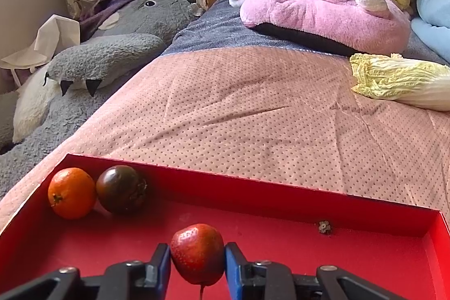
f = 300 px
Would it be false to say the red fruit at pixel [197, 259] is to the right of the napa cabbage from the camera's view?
yes
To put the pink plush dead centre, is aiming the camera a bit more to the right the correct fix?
yes
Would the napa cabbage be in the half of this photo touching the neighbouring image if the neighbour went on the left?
no
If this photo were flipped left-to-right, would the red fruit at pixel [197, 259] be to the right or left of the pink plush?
right
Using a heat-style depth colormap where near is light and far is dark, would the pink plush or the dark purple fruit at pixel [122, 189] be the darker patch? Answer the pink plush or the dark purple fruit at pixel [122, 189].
the pink plush
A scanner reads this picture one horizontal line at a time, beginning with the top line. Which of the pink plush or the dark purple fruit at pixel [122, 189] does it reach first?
the pink plush
